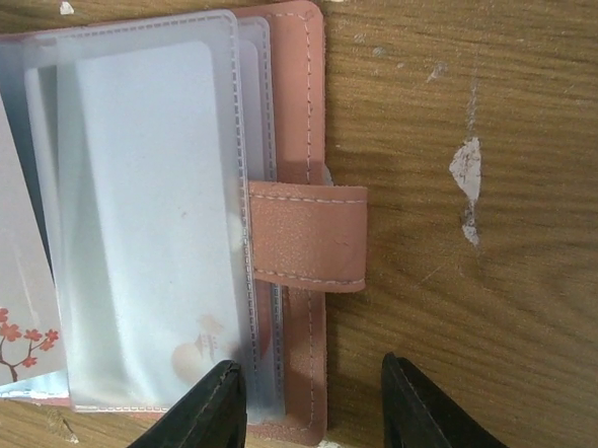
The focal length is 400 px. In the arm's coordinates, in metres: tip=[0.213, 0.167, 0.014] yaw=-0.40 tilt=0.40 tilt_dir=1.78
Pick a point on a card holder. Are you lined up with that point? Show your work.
Card holder: pixel (307, 225)
Where the gripper would land: (316, 378)
Offset right in the image ≈ 0.002 m
Offset up in the image ≈ 0.039 m
Image right, in the arm's axes = (cos(yaw), sin(yaw)) = (cos(-0.40), sin(-0.40)) = (0.921, -0.389)
Image up, in the arm's axes = (-sin(yaw), cos(yaw)) = (0.389, 0.921)
Move = offset right × image right + offset up × image up = 0.002 × (0.921, -0.389) + 0.039 × (0.389, 0.921) = (0.017, 0.035) m
Goal = tip + move = (0.213, 0.167) + (0.017, 0.035) = (0.230, 0.202) m
Distance to move = √(0.017² + 0.035²) = 0.039 m
Lined up (within 0.02 m)? 0.039 ≥ 0.02, so no
